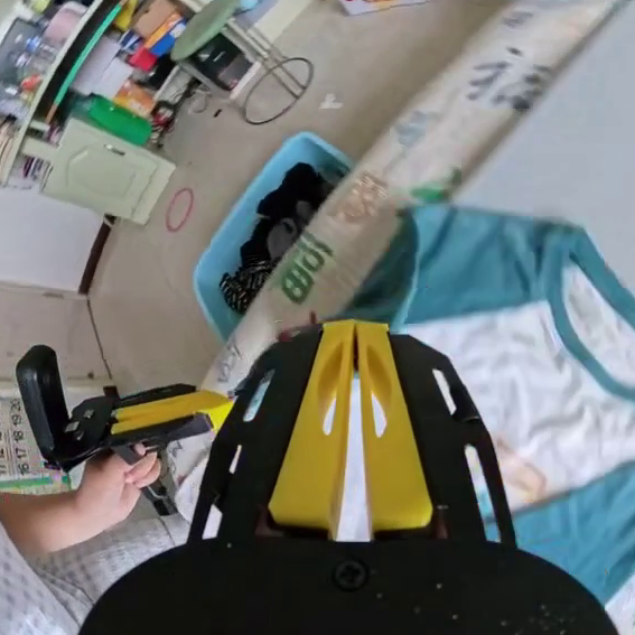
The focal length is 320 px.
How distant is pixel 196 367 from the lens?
1.767 meters

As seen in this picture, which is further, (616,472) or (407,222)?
(407,222)

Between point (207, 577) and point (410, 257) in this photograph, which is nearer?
point (207, 577)

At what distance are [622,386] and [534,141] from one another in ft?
1.268

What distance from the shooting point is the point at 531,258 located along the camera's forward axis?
365mm

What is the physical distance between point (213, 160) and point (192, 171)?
0.229m

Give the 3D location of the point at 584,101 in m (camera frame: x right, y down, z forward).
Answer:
(0.425, -0.374, 0.332)

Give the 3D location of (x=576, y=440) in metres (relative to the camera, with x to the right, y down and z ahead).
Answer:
(0.331, 0.158, 0.301)

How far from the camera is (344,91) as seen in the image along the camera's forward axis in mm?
1383

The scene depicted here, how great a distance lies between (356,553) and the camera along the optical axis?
0.046 m

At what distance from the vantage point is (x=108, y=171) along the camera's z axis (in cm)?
182.1

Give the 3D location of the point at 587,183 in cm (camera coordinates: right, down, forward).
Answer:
(38.4, -20.5, 33.0)

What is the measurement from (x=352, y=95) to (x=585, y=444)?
65.30 inches

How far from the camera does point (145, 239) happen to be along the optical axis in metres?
2.263

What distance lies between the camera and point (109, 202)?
6.473ft

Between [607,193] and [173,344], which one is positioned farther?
[173,344]

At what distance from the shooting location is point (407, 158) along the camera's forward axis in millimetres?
524

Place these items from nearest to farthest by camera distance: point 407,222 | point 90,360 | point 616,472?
point 616,472 < point 407,222 < point 90,360

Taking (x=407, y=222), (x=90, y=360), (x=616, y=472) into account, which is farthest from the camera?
(x=90, y=360)

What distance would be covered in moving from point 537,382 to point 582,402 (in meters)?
0.070

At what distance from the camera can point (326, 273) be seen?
0.576 metres

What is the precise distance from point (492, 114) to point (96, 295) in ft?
11.351

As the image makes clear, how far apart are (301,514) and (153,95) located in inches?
114.15
